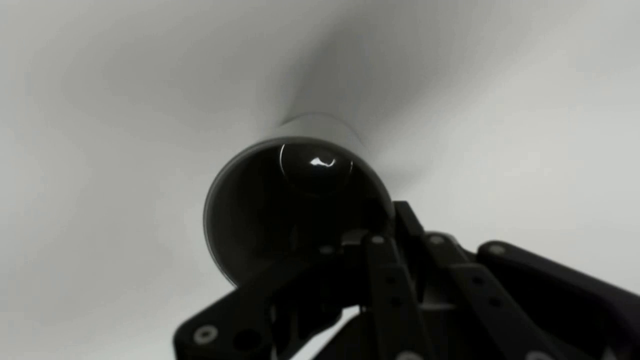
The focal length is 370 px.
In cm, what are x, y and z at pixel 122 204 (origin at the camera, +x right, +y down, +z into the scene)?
(-16.1, 1.8, 29.7)

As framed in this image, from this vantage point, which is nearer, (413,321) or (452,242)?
(413,321)

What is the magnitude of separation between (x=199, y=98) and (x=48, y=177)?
140mm

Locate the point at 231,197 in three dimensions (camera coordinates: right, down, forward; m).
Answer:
(-0.048, 0.009, 0.194)

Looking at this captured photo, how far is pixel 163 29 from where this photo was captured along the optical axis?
0.844ft

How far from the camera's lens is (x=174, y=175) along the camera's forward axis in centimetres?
29.0

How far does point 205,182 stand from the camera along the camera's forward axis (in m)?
0.292

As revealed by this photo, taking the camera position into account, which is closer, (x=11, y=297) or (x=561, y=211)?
(x=561, y=211)

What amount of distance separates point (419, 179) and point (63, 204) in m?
0.287

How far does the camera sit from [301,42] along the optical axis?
260 millimetres

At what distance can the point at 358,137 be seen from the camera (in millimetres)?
274

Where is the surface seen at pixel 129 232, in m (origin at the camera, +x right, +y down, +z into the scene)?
(-0.160, 0.042, 0.305)

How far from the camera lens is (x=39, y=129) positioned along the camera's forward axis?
0.279m

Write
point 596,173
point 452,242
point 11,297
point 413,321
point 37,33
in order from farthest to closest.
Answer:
point 11,297
point 596,173
point 37,33
point 452,242
point 413,321

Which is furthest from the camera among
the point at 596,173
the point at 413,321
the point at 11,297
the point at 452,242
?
the point at 11,297

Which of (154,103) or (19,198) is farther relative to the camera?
(19,198)

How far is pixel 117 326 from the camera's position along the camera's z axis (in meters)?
0.334

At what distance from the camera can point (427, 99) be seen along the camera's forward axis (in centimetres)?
27.1

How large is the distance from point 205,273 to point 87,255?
100 mm

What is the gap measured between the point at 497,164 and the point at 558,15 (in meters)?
0.110

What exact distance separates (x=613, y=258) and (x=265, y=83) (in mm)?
321

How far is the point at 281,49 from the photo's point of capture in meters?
0.261
